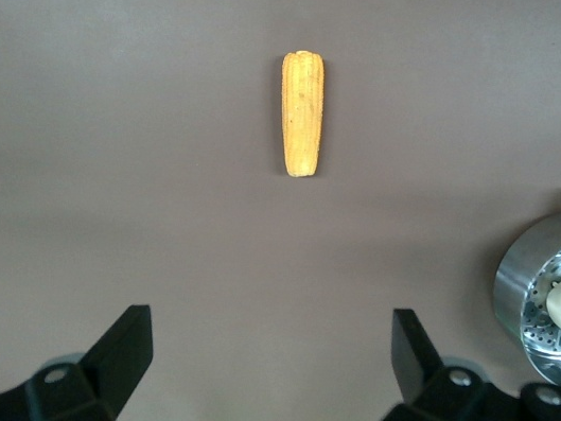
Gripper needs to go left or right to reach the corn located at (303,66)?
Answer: Right, as far as I can tell.
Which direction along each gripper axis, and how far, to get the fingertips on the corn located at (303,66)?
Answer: Move 1.5 cm right, 14.3 cm up and 34.6 cm forward.
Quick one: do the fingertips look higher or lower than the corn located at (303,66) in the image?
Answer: In the image, the fingertips appear lower than the corn located at (303,66).
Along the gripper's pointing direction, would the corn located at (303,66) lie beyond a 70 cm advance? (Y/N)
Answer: N
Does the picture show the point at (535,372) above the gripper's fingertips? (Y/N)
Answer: N.
